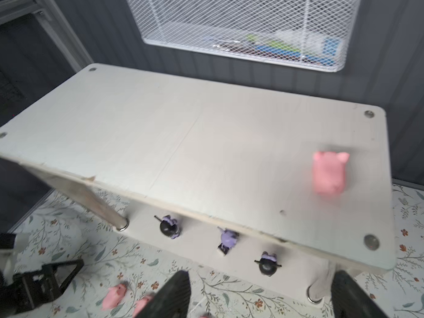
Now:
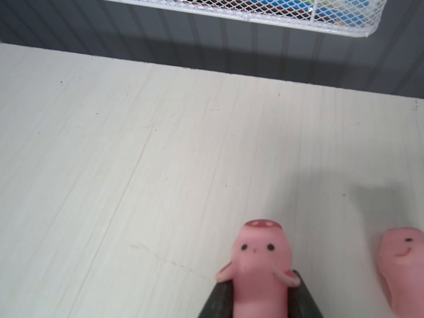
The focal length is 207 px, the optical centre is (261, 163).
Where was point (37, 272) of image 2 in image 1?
[143, 162]
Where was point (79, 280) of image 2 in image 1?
[162, 166]
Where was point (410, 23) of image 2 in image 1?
[381, 68]
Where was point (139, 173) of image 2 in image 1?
[194, 127]
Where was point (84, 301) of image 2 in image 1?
[164, 174]
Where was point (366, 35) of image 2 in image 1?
[335, 70]
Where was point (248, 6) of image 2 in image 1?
[264, 53]
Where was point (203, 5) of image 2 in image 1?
[238, 53]
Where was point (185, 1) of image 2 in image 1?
[229, 50]
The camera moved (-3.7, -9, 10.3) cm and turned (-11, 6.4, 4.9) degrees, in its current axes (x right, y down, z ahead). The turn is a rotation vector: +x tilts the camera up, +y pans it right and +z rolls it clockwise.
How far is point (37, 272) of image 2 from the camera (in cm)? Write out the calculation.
In image 1: (143, 162)
Lens distortion: small, but non-square pixels can throw off triangulation
Depth by eye: about 11.5 cm
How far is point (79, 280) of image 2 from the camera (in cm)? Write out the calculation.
In image 1: (162, 166)
Lens distortion: small, but non-square pixels can throw off triangulation
Depth by eye: about 11.4 cm
